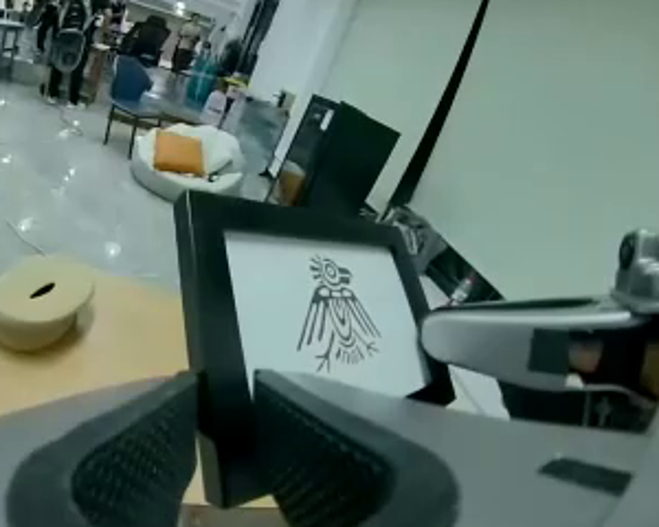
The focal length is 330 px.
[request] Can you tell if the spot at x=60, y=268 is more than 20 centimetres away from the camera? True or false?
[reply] true
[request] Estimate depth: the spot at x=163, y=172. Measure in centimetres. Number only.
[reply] 198.6
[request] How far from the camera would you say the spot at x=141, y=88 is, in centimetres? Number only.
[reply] 226.5
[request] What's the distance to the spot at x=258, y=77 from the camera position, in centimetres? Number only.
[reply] 453.1
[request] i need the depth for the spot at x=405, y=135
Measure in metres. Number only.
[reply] 2.301
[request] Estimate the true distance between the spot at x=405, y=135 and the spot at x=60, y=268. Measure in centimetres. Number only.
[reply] 228.3
